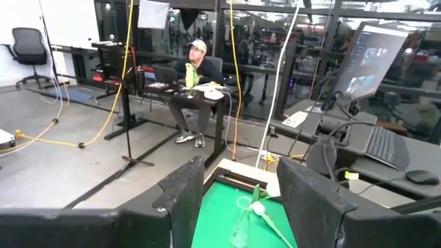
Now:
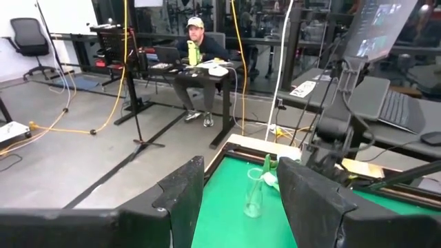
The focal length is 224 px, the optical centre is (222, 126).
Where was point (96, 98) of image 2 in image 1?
[88, 111]
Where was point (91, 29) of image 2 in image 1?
[92, 44]
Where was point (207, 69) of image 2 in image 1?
[202, 92]
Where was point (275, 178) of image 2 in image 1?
[264, 206]
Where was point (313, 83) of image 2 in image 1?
[305, 114]
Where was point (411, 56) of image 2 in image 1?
[397, 94]
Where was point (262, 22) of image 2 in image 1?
[259, 50]
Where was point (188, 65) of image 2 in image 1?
[184, 86]
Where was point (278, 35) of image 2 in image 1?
[273, 64]
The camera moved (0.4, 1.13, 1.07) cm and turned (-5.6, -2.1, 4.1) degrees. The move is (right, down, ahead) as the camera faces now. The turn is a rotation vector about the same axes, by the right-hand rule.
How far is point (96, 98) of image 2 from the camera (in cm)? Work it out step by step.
Same point in image 1: (88, 111)
Lens distortion: small
With the camera's turn undone = (88, 111) rotated by (5.6, 2.1, -4.1) degrees = (96, 99)
Disparity in y = 99 - 98 = 1 px, too small to triangulate
Estimated depth ≈ 347.6 cm
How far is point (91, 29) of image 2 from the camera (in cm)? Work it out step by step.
Same point in image 1: (92, 44)
Lens distortion: small
With the camera's turn undone = (92, 44) rotated by (5.6, 2.1, -4.1) degrees = (92, 30)
Disparity in x = 92 - 91 = 1 px, too small to triangulate
Estimated depth ≈ 212.1 cm
